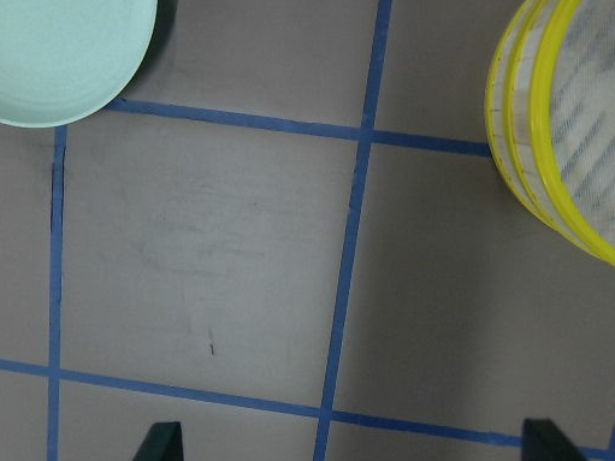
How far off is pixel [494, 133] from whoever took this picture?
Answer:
roughly 397 mm
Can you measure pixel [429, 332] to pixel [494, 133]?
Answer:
roughly 167 mm
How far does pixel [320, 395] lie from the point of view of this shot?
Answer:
roughly 474 mm
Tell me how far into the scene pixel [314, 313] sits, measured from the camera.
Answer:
roughly 459 mm
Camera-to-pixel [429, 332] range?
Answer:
roughly 453 mm
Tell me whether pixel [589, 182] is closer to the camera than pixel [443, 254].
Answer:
yes
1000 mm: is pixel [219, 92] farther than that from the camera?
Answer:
no
